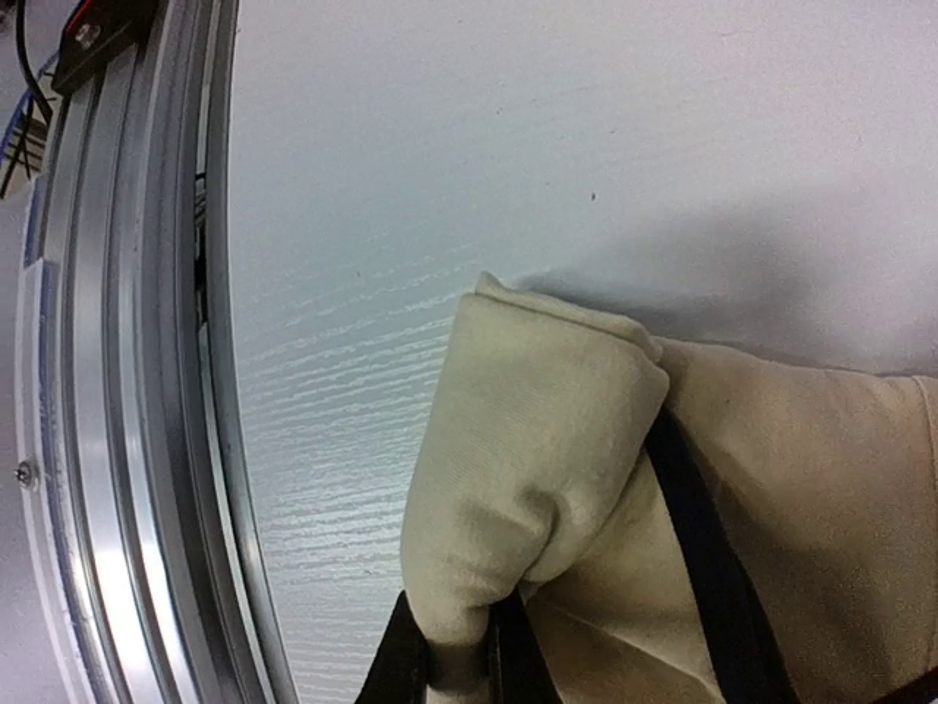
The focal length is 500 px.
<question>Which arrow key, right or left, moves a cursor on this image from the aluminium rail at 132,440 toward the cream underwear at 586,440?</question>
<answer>right</answer>
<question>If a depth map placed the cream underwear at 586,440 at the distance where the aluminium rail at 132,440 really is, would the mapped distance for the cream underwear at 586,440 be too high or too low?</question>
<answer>too high</answer>
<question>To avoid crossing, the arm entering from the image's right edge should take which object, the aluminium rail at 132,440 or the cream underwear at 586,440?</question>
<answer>the cream underwear</answer>
